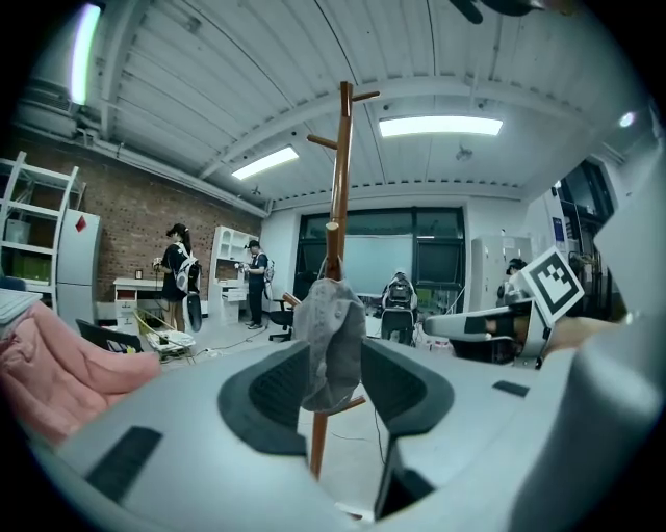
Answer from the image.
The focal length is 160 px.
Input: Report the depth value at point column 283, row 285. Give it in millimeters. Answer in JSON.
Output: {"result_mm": 3238}
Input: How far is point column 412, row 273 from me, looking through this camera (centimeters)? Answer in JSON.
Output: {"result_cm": 262.9}
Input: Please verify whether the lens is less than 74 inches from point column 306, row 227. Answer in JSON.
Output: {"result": false}
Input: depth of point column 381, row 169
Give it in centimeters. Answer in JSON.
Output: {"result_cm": 217.4}
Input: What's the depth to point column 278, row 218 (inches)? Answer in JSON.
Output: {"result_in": 137.8}
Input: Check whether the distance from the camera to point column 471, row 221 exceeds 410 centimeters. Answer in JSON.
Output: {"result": false}
